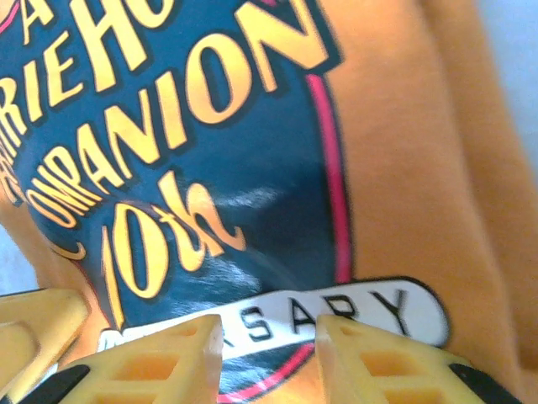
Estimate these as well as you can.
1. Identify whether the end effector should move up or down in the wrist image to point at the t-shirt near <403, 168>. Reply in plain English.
Move the hand up.
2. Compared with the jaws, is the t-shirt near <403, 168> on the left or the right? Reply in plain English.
Right for the t-shirt near <403, 168>.
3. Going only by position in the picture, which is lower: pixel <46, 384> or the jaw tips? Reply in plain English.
In the picture, pixel <46, 384> appears lower than the jaw tips.
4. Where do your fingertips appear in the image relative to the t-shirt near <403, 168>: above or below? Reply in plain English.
The fingertips appear below the t-shirt near <403, 168> in the image.
